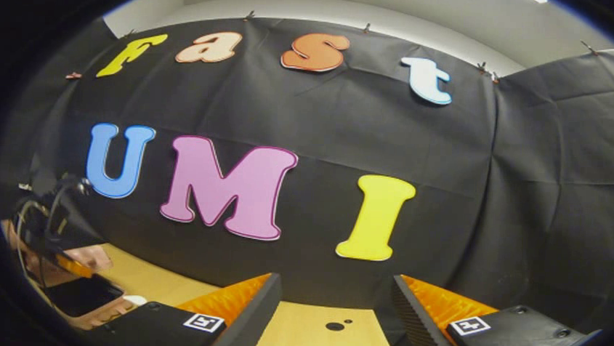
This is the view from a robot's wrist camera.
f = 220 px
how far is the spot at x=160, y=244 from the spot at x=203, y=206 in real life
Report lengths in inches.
Best guess: 10.3 in.

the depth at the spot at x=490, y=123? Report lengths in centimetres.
Roughly 57.4 cm.

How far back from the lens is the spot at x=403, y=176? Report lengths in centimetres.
55.9 cm, roughly.

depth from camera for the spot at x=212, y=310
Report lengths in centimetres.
About 7.7 cm.

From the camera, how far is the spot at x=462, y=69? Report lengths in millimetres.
Roughly 602 mm.

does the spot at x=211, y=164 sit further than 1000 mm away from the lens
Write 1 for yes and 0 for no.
0

